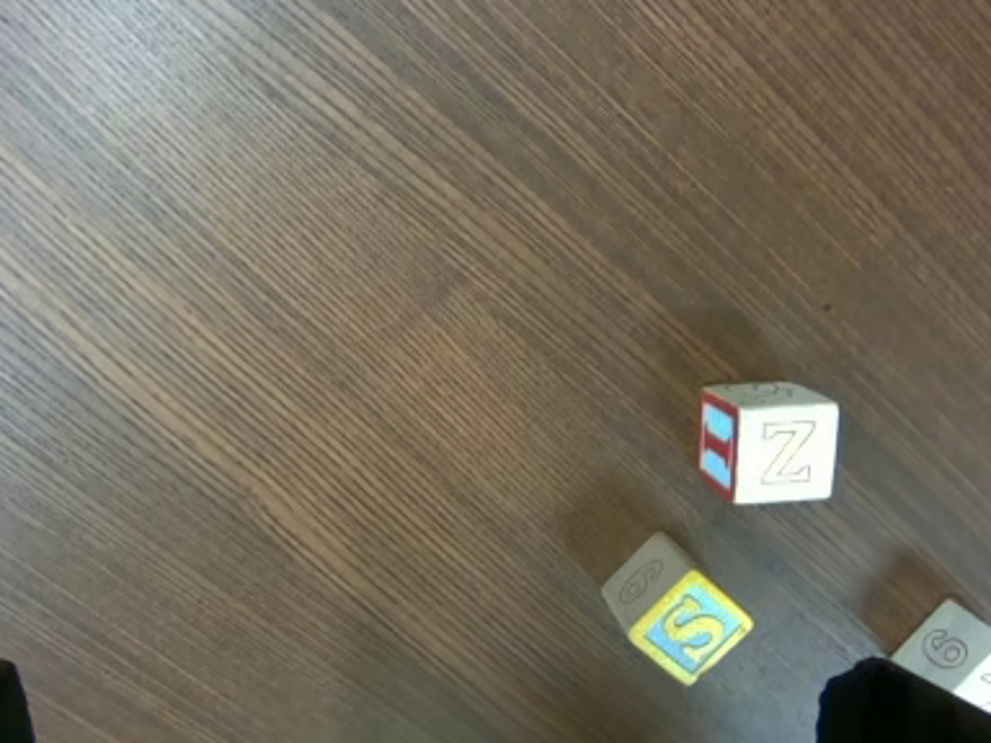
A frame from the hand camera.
Question: Is the pale wooden cube at <767, 442> less than 7.8 centimeters from where the fingers end? Yes or no?
Answer: no

